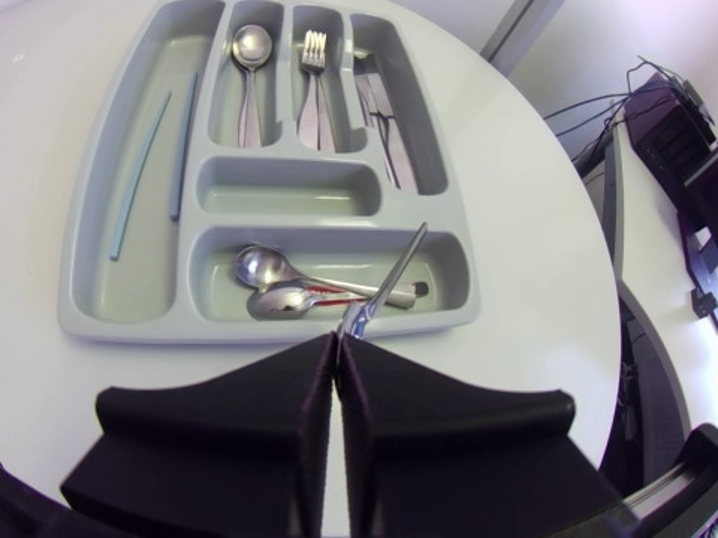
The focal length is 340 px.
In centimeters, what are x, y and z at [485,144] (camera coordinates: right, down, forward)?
(15.4, -14.8, 37.0)

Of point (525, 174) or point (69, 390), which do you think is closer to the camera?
point (69, 390)

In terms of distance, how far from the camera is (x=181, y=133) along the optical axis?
0.25 meters

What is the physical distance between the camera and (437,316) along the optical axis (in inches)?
9.21

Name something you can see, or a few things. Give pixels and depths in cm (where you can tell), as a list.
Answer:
- spoon (252, 47): 28.6 cm
- slim silver utensil (392, 277)
- fork (313, 53): 31.2 cm

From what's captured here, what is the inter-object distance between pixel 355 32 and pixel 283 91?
166 millimetres

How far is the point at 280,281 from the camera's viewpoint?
0.22 m

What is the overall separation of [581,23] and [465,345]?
90.9 cm

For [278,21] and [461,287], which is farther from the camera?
[278,21]

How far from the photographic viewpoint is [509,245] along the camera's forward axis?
0.32 m

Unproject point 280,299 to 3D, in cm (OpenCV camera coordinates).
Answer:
(-5.0, 2.0, 21.5)

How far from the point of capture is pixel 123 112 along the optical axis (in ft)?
0.76

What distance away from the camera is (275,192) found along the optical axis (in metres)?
0.24

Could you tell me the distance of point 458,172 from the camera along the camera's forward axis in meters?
0.34

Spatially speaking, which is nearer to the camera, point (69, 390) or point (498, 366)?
point (69, 390)

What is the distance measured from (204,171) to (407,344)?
0.19m

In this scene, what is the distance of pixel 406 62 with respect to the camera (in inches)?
12.16

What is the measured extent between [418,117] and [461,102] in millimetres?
143
